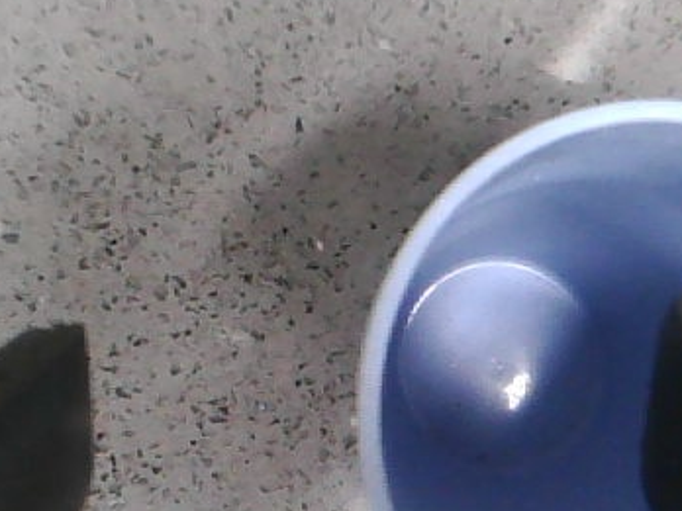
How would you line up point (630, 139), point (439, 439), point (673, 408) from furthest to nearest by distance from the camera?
point (439, 439) > point (630, 139) > point (673, 408)

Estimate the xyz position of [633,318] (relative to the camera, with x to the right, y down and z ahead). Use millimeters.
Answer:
(59, 12, 193)

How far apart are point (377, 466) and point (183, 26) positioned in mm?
141

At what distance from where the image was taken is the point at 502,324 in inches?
8.63

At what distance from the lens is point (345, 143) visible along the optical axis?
0.224 metres

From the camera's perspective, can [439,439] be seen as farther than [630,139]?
Yes

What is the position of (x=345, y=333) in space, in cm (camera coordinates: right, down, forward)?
(0.1, 1.8, 22.1)

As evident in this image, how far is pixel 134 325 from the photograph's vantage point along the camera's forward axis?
219 mm

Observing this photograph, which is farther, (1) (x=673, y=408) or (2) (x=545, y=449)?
(2) (x=545, y=449)

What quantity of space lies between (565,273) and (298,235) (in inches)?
2.38

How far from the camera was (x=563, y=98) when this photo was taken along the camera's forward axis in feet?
0.744

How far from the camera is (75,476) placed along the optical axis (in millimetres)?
108

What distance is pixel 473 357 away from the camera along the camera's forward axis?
21.9 cm

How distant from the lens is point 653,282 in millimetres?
176

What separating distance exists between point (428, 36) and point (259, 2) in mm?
41

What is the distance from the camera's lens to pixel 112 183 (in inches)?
8.69

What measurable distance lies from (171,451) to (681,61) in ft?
0.490

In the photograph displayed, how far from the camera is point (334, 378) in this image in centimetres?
22.1

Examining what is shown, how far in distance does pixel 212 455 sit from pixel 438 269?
0.064 meters

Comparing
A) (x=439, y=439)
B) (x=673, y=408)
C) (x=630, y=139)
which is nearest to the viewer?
(x=673, y=408)

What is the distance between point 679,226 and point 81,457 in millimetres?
97

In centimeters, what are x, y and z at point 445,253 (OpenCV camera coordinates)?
(2.3, 0.0, 20.8)

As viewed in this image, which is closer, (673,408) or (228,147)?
(673,408)
